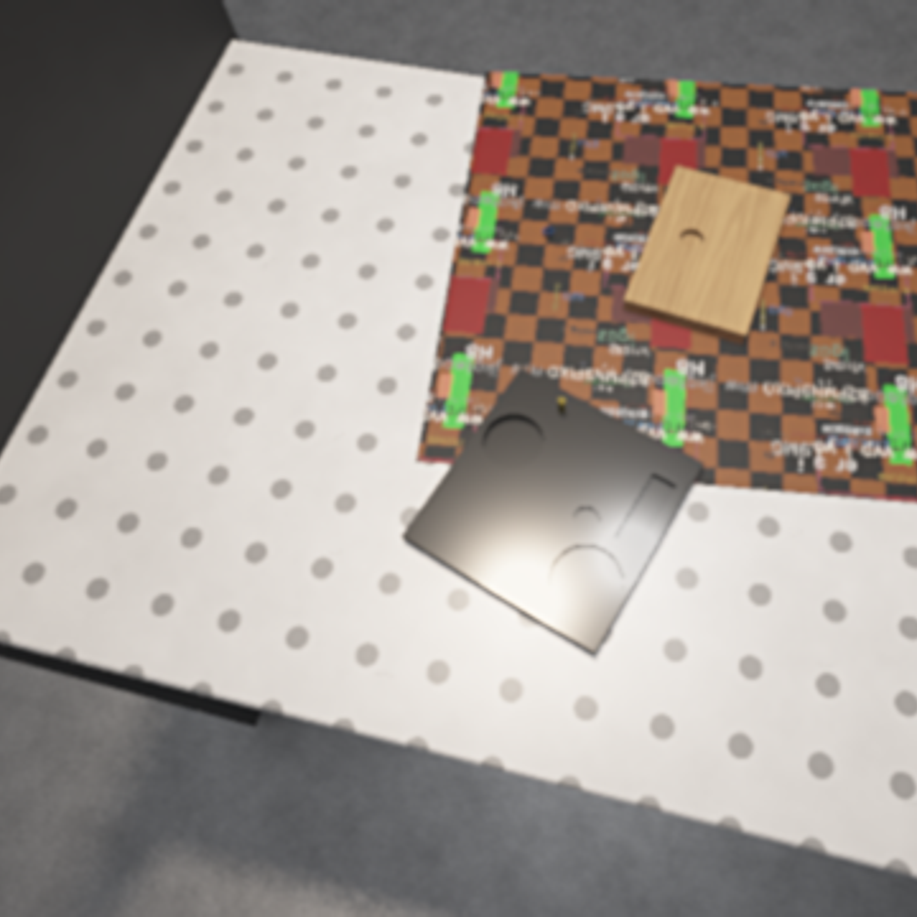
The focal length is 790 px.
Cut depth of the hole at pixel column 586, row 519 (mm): 4
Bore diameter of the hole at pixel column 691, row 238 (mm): 21
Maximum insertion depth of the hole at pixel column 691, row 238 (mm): 8
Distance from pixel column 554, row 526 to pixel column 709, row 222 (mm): 310
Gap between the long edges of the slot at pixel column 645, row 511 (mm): 20
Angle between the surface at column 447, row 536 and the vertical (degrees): 90
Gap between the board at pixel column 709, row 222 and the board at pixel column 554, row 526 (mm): 98
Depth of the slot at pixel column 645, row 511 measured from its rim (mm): 7
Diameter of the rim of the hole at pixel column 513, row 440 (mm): 48
